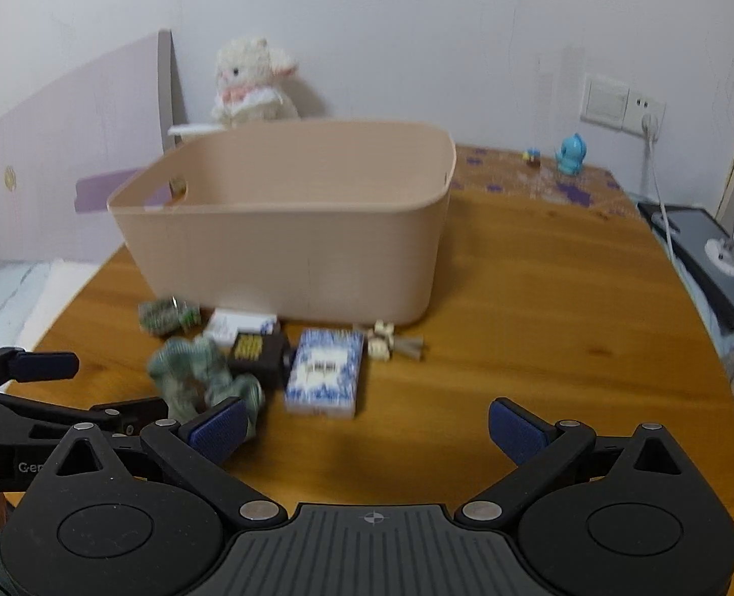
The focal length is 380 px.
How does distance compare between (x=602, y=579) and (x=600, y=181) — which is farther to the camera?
(x=600, y=181)

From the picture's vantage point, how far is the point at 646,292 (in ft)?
1.103

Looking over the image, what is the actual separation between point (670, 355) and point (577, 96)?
49.7 centimetres

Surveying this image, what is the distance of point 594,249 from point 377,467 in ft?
1.173

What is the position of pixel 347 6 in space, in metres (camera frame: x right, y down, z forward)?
(-0.038, -0.506, 0.512)

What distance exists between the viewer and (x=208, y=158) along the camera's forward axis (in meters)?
0.416

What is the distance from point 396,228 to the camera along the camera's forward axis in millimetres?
232

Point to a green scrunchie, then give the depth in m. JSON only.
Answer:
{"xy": [198, 373], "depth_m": 0.251}

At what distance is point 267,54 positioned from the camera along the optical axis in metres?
0.525

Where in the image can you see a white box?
(237, 323)

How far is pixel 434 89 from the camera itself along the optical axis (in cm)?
59.2

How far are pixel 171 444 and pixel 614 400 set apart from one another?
0.977 feet

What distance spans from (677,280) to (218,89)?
753 millimetres

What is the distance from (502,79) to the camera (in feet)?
1.803

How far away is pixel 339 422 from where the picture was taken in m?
0.250

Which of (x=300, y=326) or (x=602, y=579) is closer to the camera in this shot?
(x=602, y=579)

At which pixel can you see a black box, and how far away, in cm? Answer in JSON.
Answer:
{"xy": [256, 356], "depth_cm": 25.8}

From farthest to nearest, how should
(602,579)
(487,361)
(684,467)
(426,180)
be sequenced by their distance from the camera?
(426,180)
(487,361)
(684,467)
(602,579)

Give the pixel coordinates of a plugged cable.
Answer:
(655,186)

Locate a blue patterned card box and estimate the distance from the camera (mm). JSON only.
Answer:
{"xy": [324, 375], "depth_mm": 255}

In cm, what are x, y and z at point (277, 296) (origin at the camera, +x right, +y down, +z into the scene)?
(-7.0, -0.2, 29.1)

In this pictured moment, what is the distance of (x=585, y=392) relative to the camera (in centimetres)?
25.3

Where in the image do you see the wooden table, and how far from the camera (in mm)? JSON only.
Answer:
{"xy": [552, 312], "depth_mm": 320}
